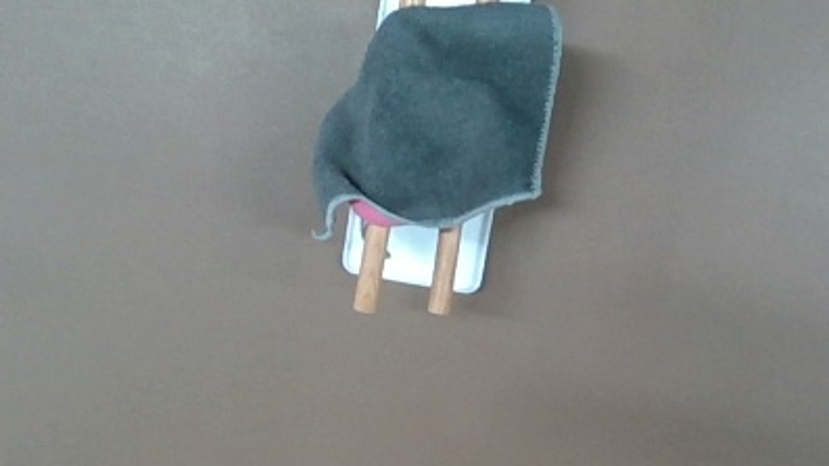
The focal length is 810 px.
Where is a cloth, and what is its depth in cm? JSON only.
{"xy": [437, 134], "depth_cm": 47.8}
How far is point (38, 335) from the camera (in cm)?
63.1
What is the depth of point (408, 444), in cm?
64.3
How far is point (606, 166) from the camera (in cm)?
60.3
